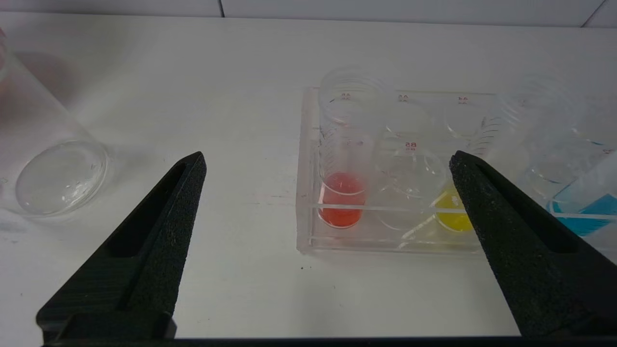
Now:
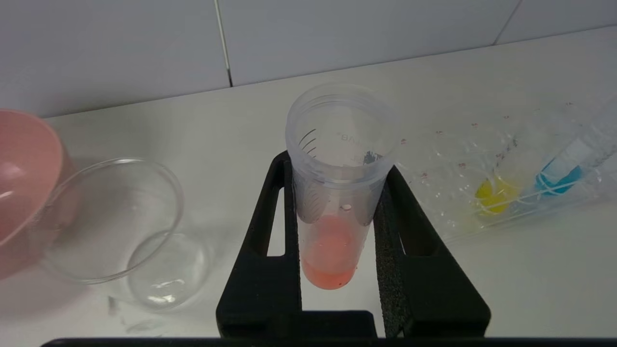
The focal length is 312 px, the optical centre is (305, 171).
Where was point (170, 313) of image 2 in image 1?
[38, 222]
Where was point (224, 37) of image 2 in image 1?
out of view
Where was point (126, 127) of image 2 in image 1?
[100, 34]
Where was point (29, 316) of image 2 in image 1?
out of view
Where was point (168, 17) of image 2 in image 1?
out of view
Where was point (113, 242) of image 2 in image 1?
[27, 138]
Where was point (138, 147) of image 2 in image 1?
[100, 56]
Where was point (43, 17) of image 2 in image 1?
out of view
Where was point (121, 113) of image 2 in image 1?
[103, 20]
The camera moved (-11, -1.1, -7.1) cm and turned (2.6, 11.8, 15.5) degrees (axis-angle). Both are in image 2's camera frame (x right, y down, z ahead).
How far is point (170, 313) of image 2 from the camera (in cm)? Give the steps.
Same point in image 1: (38, 222)
Lens distortion: small
With the camera's turn undone = (38, 222) rotated by (-2.6, -11.8, -15.5) degrees = (-70, 348)
Shift in x = -70 - 170 = -240 px
Pixels from centre = -70 - 305 = -375 px
Depth = (focal length * move right - pixels from centre * move ahead) / shift = (312 * (-11) - (-375) * (-7.1)) / (-240) = (-3432 - 2662.5) / (-240) = -6094.5 / (-240) = 25.4 cm
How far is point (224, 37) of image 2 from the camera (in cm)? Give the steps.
Same point in image 1: out of view, so can't triangulate
Depth by eye ≈ 33.9 cm
